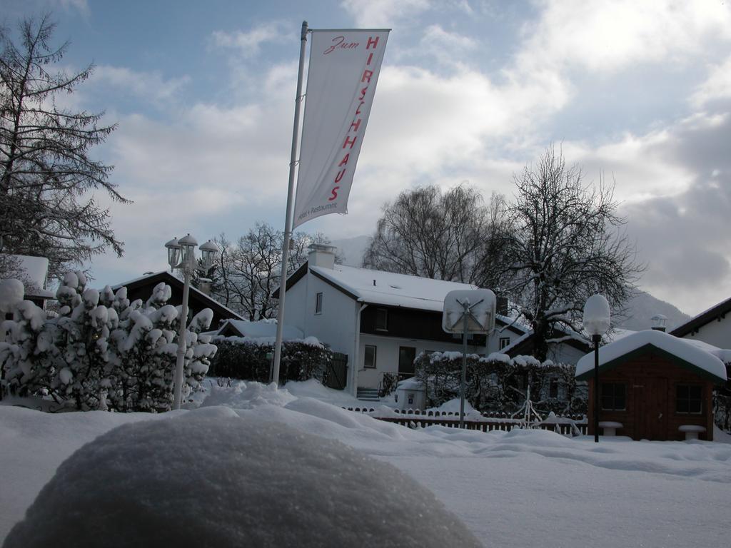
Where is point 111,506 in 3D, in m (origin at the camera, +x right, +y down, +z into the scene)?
(-0.58, 0.53, 1.47)

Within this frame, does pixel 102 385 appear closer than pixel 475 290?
Yes

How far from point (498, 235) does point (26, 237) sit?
1903 cm

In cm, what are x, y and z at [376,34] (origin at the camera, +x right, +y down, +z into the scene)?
(25, -531, 1421)

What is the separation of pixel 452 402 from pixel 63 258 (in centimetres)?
1514

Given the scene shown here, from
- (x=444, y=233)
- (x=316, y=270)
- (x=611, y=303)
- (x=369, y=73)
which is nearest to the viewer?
(x=369, y=73)

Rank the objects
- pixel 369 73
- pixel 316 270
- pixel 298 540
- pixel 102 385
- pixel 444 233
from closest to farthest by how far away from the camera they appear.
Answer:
pixel 298 540 → pixel 102 385 → pixel 369 73 → pixel 316 270 → pixel 444 233

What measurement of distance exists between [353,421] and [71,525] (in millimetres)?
6699

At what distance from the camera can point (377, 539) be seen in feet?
4.80

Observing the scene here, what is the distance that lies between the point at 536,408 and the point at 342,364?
36.5 ft

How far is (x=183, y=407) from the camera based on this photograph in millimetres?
12305

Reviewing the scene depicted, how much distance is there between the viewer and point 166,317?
12406mm

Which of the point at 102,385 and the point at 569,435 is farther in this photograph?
the point at 569,435

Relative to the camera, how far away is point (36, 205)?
1903 centimetres

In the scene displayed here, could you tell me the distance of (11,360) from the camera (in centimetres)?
1143

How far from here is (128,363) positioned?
1198 cm

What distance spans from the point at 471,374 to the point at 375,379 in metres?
10.1

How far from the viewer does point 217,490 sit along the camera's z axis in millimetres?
1484

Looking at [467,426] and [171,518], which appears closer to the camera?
[171,518]

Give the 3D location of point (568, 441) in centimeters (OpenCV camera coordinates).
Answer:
(262, 216, 826)

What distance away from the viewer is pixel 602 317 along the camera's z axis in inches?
579

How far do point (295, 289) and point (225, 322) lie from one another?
4.95 metres

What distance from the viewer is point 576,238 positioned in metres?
28.0
